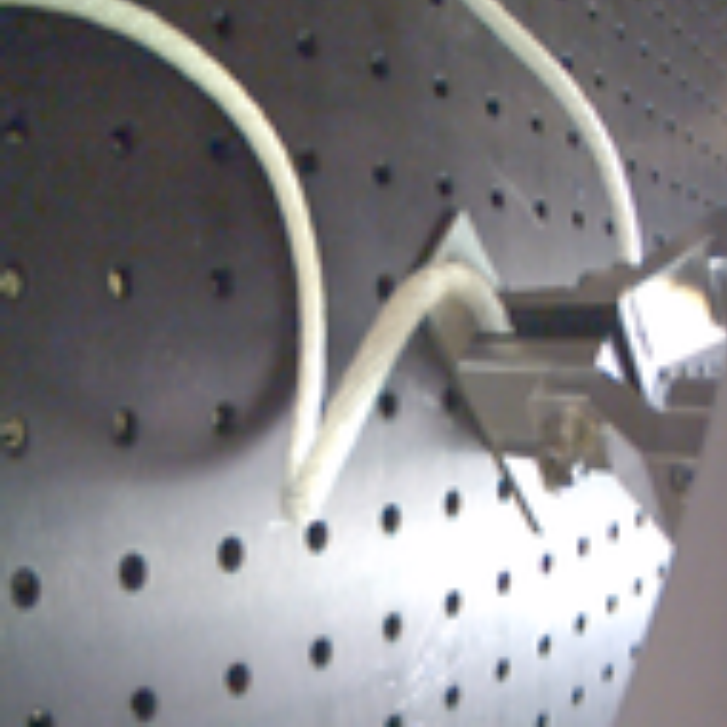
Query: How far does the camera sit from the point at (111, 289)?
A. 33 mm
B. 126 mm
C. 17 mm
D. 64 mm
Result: B
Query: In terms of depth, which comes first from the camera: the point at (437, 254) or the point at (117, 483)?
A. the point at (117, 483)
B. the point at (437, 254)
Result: A
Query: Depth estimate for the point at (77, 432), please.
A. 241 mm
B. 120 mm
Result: B
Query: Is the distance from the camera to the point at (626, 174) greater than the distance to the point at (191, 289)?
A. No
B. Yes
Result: B
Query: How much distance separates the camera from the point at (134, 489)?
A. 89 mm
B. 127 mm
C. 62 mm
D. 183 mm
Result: B
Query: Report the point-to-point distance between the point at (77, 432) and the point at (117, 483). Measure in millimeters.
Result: 12 mm.
